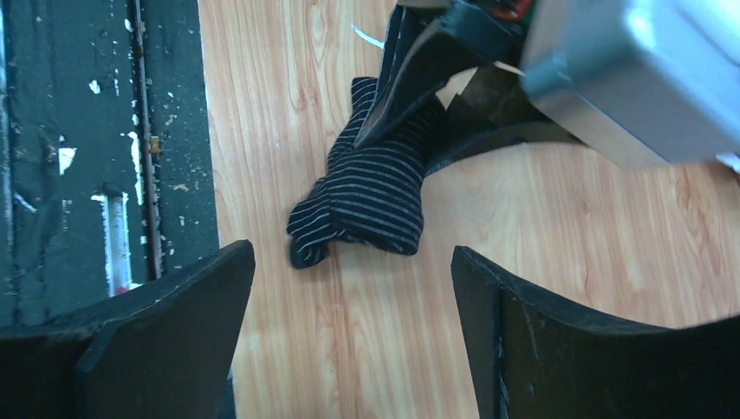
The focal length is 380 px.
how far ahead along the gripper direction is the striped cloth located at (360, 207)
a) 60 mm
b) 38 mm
b) 38 mm
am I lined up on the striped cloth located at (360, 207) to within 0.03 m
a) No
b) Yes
b) Yes
